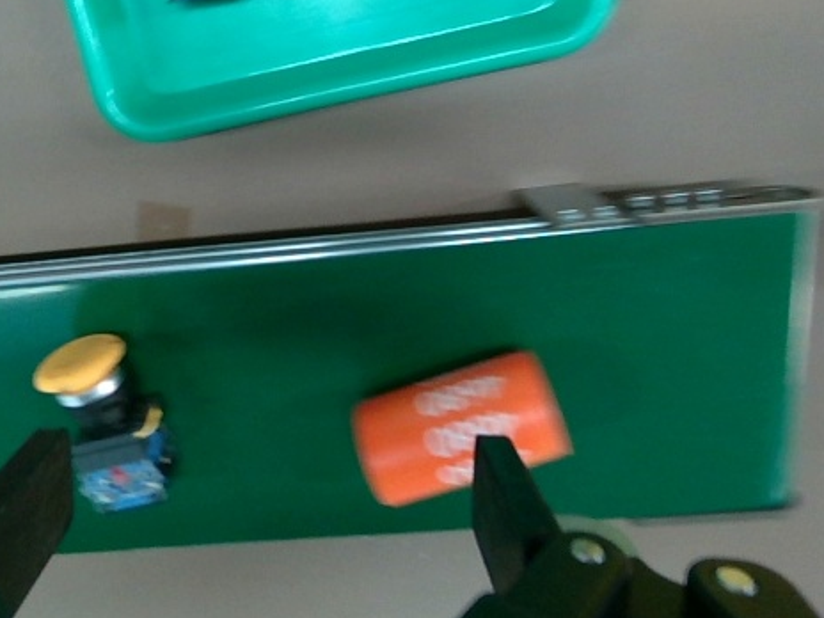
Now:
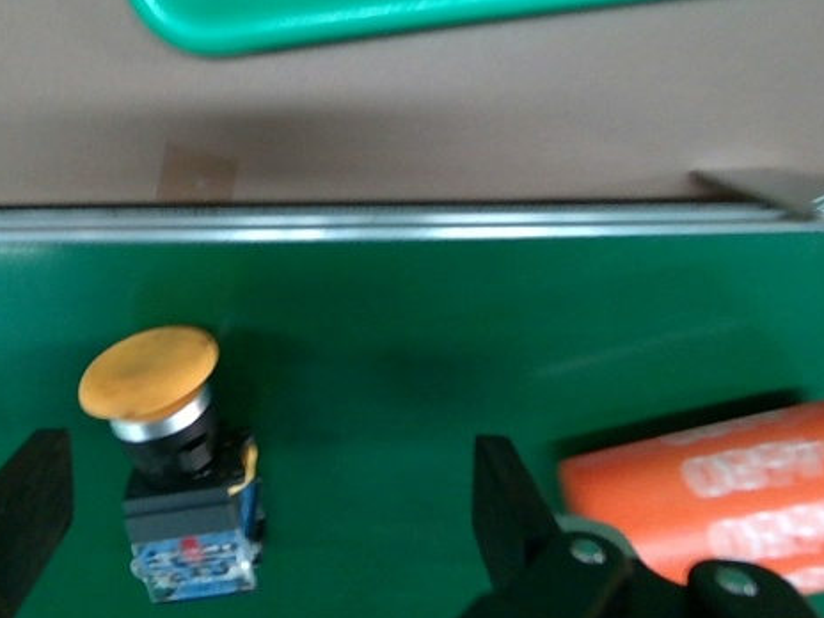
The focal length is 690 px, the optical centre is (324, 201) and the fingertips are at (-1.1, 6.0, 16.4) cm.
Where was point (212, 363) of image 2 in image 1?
[121, 354]
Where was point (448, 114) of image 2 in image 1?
[336, 165]
